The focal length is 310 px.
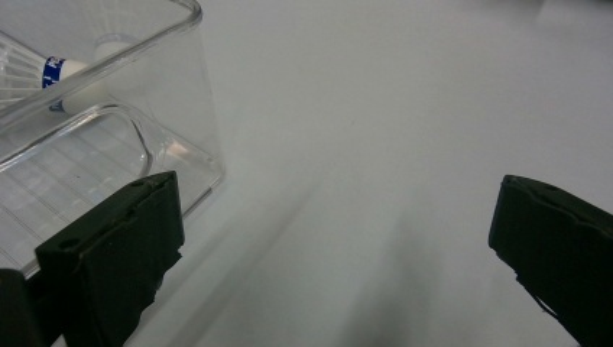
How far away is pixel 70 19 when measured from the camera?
22.3cm

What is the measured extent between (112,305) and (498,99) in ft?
0.782

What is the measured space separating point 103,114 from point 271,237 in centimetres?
11.7

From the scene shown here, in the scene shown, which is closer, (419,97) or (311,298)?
(311,298)

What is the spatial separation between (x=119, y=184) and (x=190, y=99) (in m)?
0.066

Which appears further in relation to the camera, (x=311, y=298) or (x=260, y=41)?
(x=260, y=41)

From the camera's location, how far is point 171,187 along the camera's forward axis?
0.266 feet

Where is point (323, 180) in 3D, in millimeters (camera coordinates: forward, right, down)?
(157, 8, 3)

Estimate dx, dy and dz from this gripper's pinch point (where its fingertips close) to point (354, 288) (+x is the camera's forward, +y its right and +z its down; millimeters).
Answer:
(12, 10, 38)

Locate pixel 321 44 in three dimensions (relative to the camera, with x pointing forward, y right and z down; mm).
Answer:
(233, 11, -96)

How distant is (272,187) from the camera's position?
151 millimetres

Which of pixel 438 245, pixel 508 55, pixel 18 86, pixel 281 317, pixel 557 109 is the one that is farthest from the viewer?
pixel 508 55

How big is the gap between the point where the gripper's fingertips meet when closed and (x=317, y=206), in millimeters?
35

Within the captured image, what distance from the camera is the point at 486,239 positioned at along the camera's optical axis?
144mm

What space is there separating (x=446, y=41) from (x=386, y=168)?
0.500 ft

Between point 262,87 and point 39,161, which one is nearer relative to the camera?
point 39,161

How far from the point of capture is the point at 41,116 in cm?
16.4

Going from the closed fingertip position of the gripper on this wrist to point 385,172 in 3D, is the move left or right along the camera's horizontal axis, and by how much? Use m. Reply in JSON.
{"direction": "right", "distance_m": 0.031}

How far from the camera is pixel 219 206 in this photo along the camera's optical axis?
0.142m

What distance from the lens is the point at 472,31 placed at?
26.5 centimetres

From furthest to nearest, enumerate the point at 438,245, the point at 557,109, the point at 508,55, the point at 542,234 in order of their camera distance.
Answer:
1. the point at 508,55
2. the point at 557,109
3. the point at 438,245
4. the point at 542,234

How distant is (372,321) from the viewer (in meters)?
0.119

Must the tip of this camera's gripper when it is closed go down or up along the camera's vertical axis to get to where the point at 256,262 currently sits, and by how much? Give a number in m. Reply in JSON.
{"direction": "down", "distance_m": 0.029}

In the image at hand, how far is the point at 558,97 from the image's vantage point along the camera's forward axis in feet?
0.718

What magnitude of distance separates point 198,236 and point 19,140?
10.8 centimetres

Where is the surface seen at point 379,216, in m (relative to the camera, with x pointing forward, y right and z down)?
(0.147, 0.034, 0.020)

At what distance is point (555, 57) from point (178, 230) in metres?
0.311
